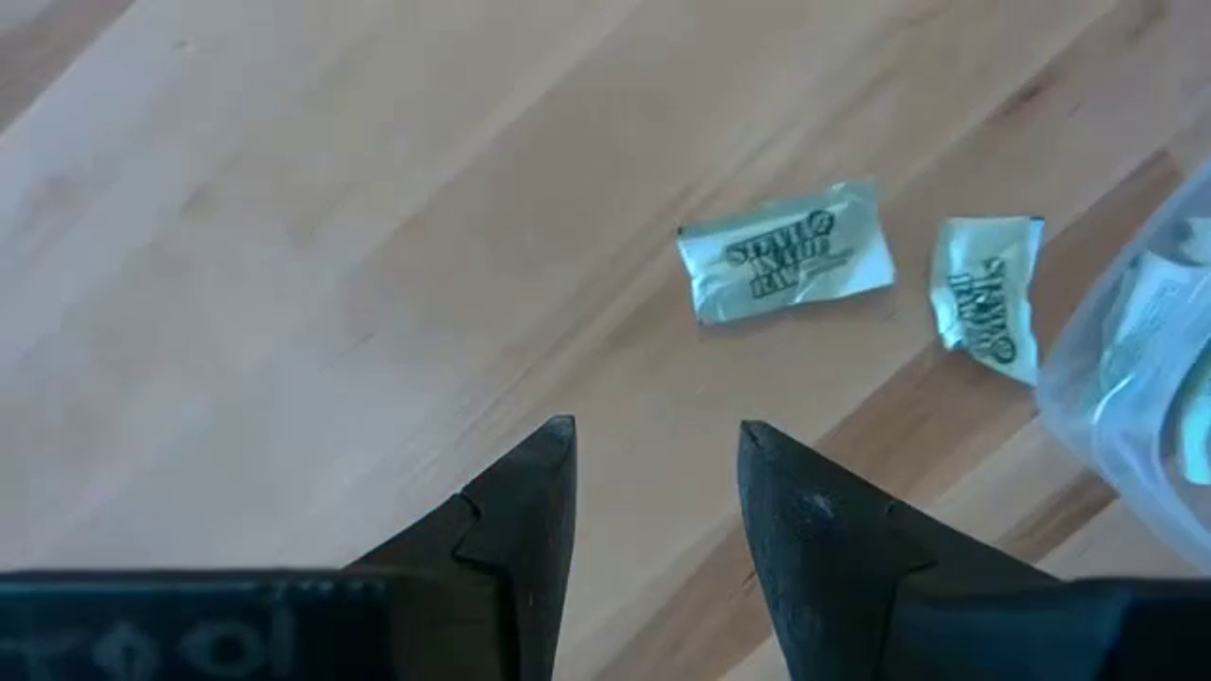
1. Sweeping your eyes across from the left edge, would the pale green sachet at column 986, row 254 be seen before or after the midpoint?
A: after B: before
A: after
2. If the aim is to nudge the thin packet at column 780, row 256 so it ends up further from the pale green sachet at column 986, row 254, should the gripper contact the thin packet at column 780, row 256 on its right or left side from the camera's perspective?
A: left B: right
B: right
